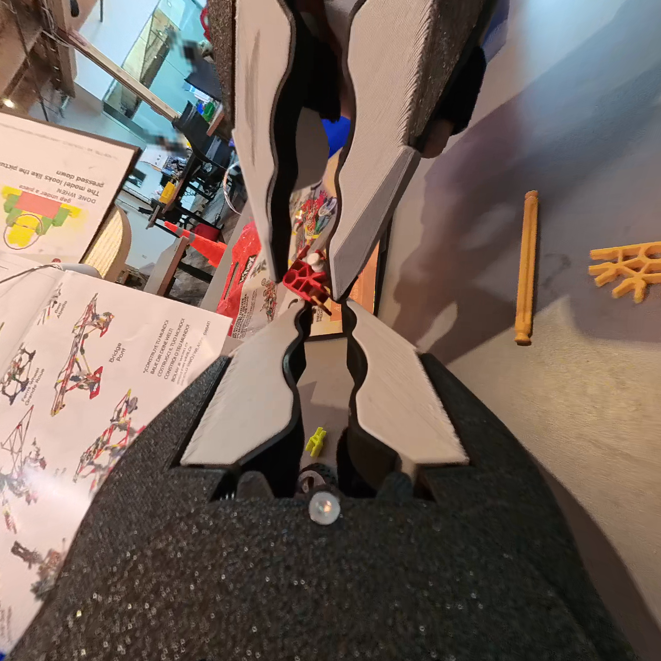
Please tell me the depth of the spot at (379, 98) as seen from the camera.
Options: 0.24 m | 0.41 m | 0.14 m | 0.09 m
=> 0.09 m
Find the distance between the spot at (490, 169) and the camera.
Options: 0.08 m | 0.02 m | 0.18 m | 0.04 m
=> 0.18 m
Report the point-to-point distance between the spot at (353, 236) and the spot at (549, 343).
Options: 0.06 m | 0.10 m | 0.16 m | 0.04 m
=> 0.10 m
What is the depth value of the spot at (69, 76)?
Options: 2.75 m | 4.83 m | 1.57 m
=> 4.83 m
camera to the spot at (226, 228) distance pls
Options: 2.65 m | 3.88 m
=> 3.88 m
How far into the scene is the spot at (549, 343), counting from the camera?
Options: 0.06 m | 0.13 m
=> 0.13 m
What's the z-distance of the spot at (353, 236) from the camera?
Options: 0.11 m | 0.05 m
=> 0.11 m
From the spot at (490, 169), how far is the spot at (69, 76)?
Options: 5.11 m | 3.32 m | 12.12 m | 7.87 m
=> 7.87 m
